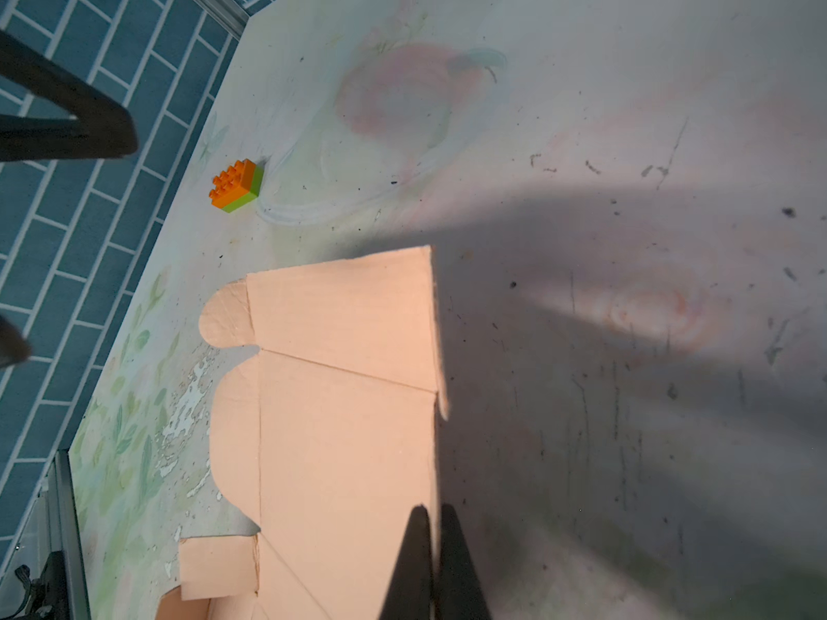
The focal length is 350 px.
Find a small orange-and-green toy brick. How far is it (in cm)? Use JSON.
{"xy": [239, 181], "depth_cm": 35.7}
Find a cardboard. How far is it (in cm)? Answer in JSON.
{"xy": [325, 411], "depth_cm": 14.0}
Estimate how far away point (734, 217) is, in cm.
12.4
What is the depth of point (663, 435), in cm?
12.0
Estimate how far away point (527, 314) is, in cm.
16.0
